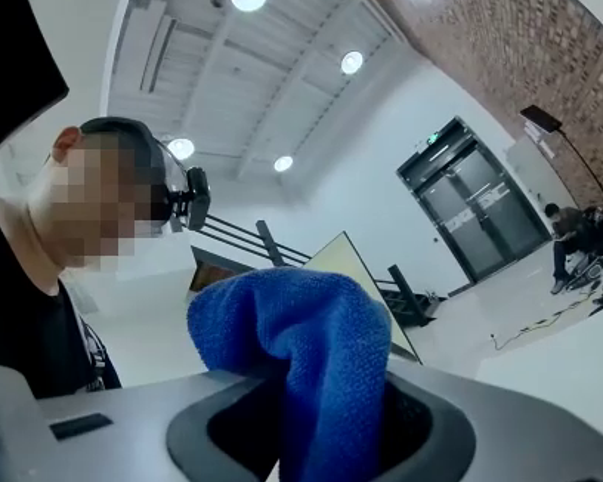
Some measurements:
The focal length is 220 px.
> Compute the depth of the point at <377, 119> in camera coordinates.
5.127 m
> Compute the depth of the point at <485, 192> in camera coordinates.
3.698 m
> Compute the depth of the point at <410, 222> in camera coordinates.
4.903 m
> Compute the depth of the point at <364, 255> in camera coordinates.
5.808 m
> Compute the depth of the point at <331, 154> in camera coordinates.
6.276 m
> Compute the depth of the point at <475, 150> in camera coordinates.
3.713 m
